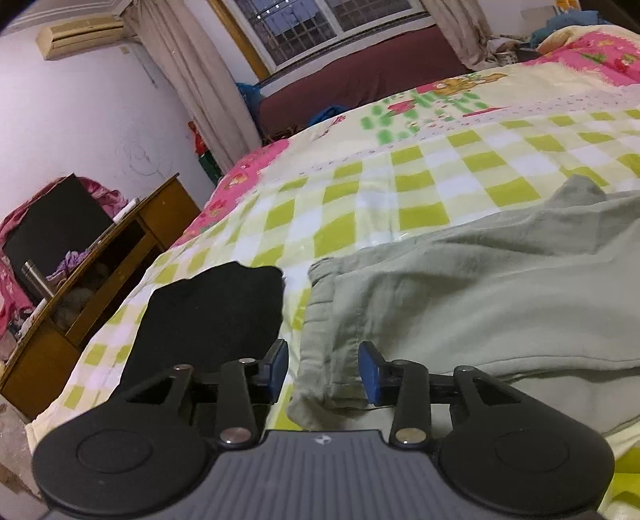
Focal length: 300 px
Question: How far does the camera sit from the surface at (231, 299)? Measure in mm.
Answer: 317 mm.

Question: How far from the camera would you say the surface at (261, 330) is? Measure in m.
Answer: 0.285 m.

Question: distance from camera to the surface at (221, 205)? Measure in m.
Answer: 0.910 m.

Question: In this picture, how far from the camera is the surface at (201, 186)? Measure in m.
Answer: 2.232 m.

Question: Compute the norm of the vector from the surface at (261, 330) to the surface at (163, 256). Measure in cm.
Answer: 62.8 cm.

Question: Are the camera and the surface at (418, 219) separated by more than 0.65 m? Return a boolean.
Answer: False

